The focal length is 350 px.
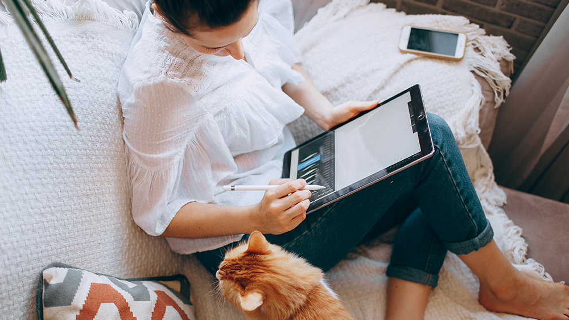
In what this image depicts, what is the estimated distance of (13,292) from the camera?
60 centimetres

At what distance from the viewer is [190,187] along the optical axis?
33.6 inches

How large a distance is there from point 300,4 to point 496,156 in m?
1.00

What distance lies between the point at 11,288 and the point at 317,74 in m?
0.96

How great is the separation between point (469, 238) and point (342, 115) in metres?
0.45

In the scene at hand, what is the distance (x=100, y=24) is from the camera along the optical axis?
0.84 m

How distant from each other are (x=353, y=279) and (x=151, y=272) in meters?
0.55

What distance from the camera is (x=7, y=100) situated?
670 millimetres

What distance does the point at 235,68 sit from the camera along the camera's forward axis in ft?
2.81

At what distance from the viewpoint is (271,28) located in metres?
1.07

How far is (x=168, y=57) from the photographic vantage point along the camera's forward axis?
0.70 m

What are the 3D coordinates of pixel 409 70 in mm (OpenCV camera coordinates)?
(401, -288, 1113)

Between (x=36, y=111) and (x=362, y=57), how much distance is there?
3.02 feet

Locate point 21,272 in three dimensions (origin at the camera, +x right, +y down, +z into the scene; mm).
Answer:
(-467, 200, 617)

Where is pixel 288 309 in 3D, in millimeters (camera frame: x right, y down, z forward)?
(8, 309, 719)

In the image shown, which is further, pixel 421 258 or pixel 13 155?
pixel 421 258

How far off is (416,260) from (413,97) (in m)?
0.44

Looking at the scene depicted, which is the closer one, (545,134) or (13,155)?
(13,155)

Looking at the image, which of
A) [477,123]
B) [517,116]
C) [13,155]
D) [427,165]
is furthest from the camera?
[517,116]

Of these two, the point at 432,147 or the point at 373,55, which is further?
the point at 373,55

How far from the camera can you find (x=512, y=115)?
127 cm

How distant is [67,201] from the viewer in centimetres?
70

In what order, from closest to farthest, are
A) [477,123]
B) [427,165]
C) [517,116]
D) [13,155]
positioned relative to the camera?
[13,155] → [427,165] → [477,123] → [517,116]
